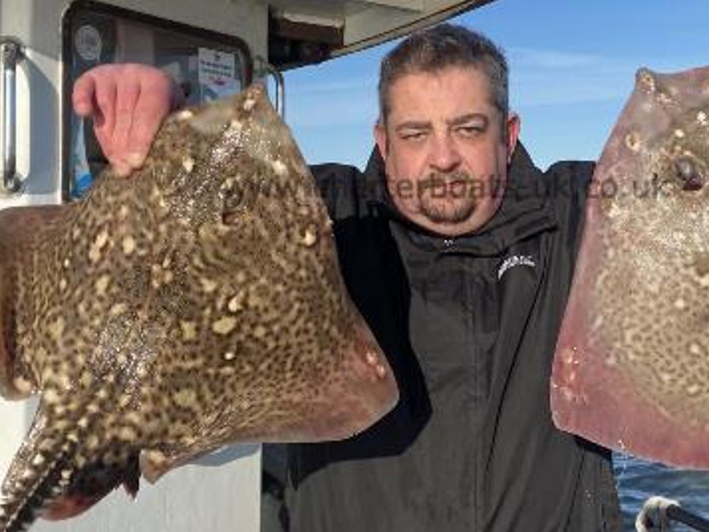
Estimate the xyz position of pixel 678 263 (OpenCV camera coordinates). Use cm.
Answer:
(82, -1, 224)

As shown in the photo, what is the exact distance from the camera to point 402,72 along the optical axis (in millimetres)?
2523

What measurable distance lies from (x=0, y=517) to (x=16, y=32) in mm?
2627

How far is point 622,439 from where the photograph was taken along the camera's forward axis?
2.22 m

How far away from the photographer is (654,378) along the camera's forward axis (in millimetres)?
2255

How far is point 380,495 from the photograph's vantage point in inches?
98.3

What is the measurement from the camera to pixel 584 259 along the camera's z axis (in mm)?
2309

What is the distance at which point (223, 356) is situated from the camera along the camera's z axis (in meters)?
2.21

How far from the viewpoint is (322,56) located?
6256 mm

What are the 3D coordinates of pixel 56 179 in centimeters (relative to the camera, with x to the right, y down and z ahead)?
(-130, -39, 413)

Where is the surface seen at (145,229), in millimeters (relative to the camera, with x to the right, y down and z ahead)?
(-489, -91, 2212)

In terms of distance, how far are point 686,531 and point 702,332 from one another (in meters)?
9.10

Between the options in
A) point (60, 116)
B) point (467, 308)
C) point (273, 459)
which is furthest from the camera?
point (273, 459)

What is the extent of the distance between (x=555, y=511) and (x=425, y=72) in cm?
125

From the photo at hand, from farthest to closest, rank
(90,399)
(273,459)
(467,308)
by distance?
(273,459) → (467,308) → (90,399)

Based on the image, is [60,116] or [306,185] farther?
[60,116]

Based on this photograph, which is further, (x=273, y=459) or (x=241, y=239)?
(x=273, y=459)

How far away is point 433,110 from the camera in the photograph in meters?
2.48

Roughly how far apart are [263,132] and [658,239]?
103 cm

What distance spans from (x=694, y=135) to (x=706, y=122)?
0.16ft

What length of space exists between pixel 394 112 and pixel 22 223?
3.36 feet

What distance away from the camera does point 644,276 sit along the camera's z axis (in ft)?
7.40

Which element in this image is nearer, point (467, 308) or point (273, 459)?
point (467, 308)
